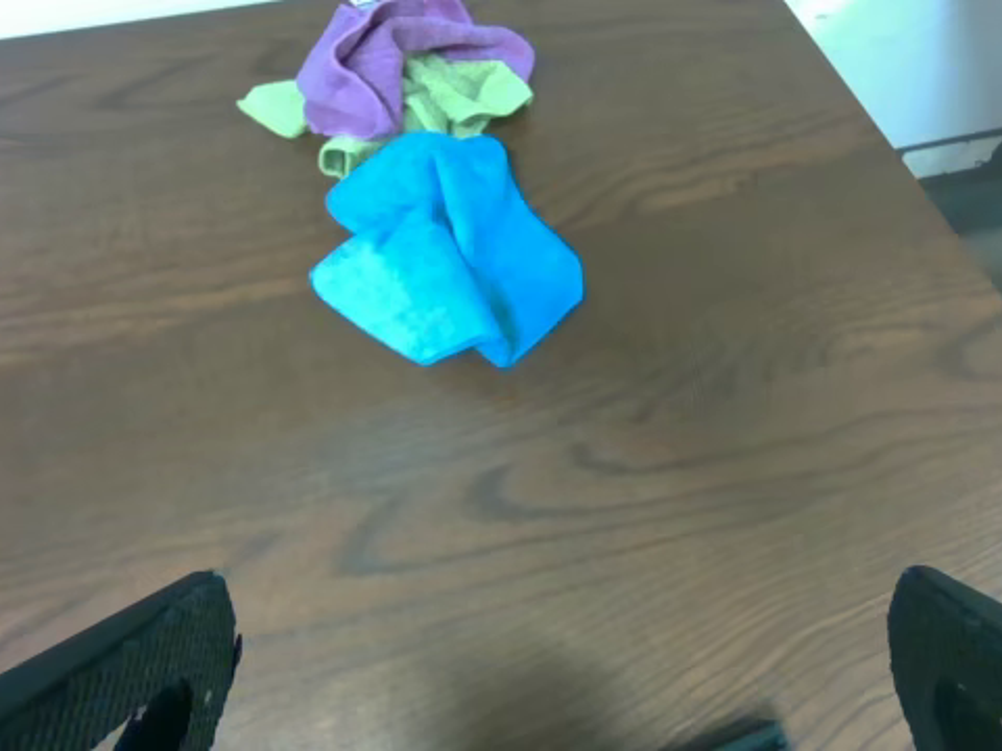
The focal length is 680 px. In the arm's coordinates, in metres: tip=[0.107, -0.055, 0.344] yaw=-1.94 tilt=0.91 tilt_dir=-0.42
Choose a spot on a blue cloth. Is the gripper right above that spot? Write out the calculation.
Blue cloth: pixel (454, 274)
Going straight down, the gripper lands at: (511, 700)
Gap right in the picture ~ -0.051 m
Gap up in the picture ~ 0.269 m
Picture right, in the arm's axes = (cos(yaw), sin(yaw)) = (cos(-1.94), sin(-1.94)) = (-0.361, -0.933)
Picture up, in the arm's axes = (-sin(yaw), cos(yaw)) = (0.933, -0.361)
Move = gap right * picture right + gap up * picture up = -0.051 * (-0.361, -0.933) + 0.269 * (0.933, -0.361) = (0.269, -0.050) m
Target = tip + move = (0.107, -0.055) + (0.269, -0.050) = (0.376, -0.105) m
Length of the move = sqrt(0.269**2 + (-0.050)**2) = 0.274 m
Lined up (within 0.02 m)? 0.274 >= 0.02, so no
